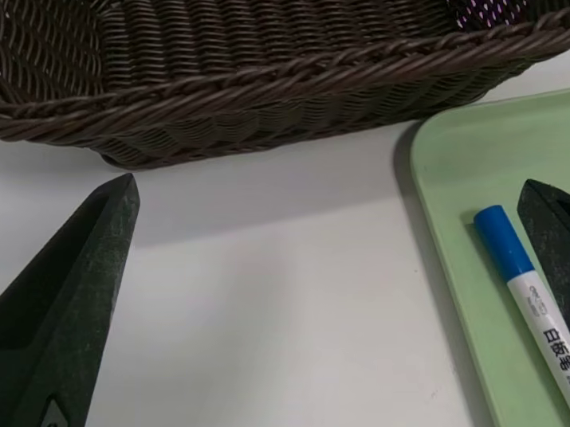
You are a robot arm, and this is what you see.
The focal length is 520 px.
What's the distance to the point at [328, 47] from the camera position?
=> Approximately 32.4 cm.
Please report the distance between the lens and the point at [195, 224].
=> Roughly 28.9 cm.
At what distance from the camera does the point at [51, 33] appear?
=> Roughly 28.3 cm from the viewpoint.
Tell me how far into the scene the point at [131, 346] sits, measured from the camera.
=> 26.1 cm.
